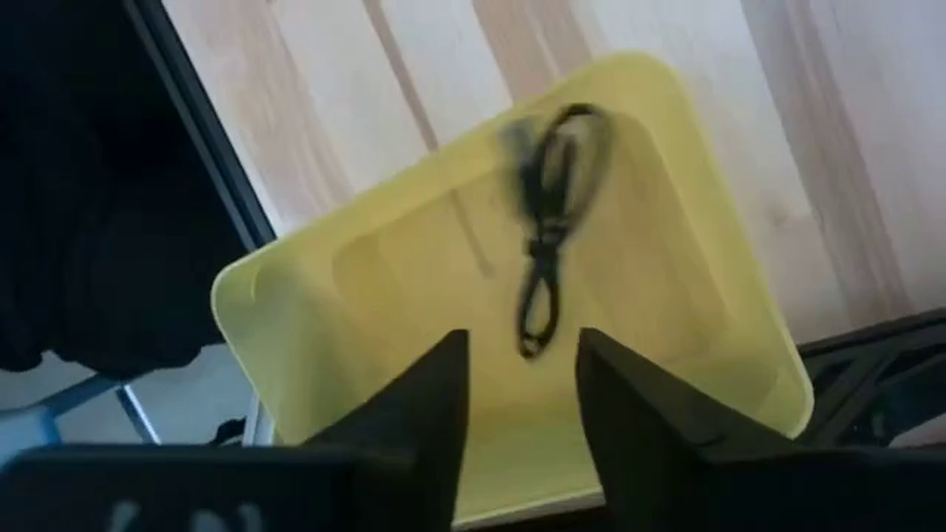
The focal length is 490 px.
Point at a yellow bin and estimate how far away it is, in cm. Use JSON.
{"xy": [370, 296], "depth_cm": 24.9}
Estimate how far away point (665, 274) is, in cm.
20.4
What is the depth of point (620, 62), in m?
0.189
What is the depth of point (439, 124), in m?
0.218
